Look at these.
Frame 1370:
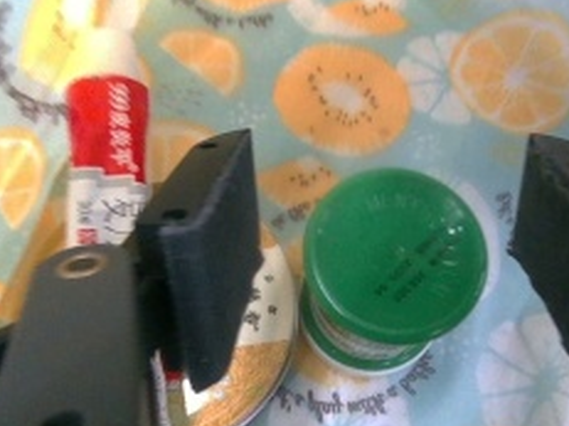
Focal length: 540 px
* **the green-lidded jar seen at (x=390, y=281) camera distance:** 0.110 meters.
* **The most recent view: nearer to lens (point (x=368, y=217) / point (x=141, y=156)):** Point (x=368, y=217).
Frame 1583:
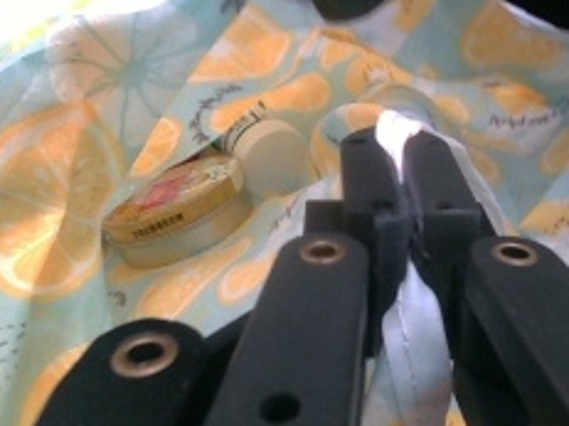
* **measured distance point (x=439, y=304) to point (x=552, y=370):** 0.029 meters.
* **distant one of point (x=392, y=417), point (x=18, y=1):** Point (x=18, y=1).
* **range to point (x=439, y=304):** 0.079 meters.
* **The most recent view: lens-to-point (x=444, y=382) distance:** 0.080 meters.
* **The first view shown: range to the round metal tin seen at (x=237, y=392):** 0.130 meters.
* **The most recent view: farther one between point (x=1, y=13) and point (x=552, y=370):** Point (x=1, y=13).
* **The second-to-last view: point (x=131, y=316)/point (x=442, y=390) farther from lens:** Point (x=442, y=390).
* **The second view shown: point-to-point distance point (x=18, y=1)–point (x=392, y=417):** 0.381 meters.
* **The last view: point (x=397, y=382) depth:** 0.080 meters.
